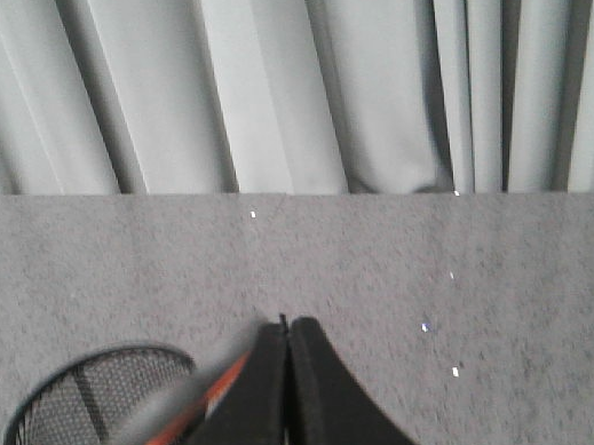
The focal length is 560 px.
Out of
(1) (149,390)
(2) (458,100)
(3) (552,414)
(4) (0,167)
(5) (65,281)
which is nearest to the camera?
(1) (149,390)

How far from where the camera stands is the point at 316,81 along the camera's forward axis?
0.589m

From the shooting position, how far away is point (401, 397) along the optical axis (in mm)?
363

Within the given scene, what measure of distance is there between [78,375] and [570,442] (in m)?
0.270

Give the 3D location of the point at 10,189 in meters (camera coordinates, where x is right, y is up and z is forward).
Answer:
(-0.380, 0.044, 0.746)

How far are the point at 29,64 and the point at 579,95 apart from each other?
1.907 feet

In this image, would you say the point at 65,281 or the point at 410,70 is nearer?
the point at 65,281

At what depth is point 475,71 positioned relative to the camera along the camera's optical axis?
1.842 feet

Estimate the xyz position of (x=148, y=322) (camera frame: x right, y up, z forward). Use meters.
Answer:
(-0.122, -0.081, 0.459)

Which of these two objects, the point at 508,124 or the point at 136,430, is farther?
the point at 508,124

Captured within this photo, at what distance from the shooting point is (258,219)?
589mm

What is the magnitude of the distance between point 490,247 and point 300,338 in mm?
428

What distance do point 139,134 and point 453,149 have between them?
354mm

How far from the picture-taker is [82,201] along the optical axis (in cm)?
67.8

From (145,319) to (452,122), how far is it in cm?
36.4

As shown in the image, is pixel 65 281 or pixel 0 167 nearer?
pixel 65 281

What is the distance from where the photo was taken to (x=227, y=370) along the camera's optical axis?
194 mm

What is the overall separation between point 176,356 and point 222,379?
0.098 m

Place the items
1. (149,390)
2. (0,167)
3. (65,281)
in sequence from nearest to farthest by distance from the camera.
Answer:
(149,390) < (65,281) < (0,167)

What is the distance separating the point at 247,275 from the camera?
504mm

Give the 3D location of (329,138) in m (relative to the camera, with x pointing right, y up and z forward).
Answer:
(0.036, 0.093, 0.619)

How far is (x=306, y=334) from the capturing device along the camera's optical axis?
104mm

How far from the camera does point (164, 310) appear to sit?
47.1cm
